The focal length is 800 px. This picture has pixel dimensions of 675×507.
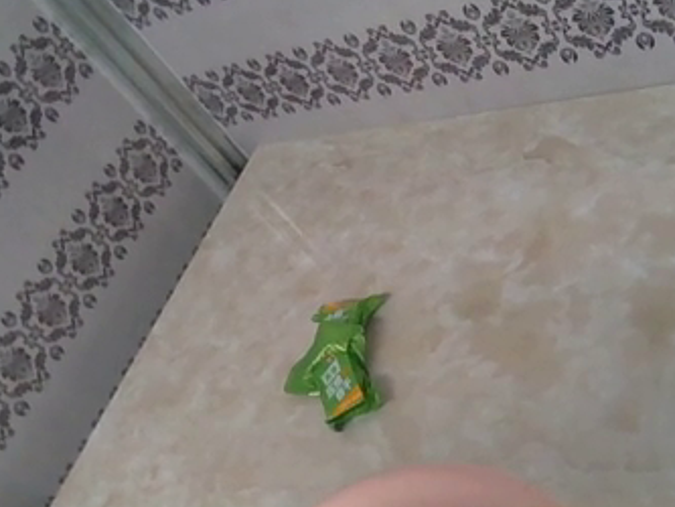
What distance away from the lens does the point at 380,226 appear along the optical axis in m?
0.681

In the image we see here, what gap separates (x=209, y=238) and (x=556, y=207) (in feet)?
1.244

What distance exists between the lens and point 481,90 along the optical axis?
681mm

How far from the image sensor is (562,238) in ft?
1.823

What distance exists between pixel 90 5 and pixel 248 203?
236 mm

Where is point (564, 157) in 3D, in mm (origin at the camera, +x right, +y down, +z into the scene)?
(175, -74, 607)

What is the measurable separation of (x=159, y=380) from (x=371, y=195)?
0.824 ft

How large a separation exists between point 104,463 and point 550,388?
399 mm

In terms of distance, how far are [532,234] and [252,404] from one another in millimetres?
253

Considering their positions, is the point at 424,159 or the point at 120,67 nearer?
the point at 424,159

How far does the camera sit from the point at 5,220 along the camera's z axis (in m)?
0.737

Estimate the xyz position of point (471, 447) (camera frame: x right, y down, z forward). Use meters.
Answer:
(0.084, 0.121, 0.487)

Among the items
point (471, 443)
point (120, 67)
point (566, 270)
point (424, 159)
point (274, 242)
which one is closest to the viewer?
point (471, 443)

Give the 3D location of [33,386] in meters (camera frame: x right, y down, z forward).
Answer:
(-0.279, 0.123, 0.748)

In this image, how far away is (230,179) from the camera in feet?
2.983

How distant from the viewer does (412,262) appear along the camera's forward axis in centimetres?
62.9

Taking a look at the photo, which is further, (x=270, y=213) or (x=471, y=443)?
(x=270, y=213)

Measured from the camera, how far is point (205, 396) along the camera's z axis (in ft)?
2.188

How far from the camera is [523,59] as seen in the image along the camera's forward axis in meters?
0.636

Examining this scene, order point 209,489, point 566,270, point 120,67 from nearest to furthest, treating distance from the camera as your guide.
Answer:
1. point 566,270
2. point 209,489
3. point 120,67

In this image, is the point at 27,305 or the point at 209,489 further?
the point at 27,305

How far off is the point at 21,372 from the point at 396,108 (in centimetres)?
41.9

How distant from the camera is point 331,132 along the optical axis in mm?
815
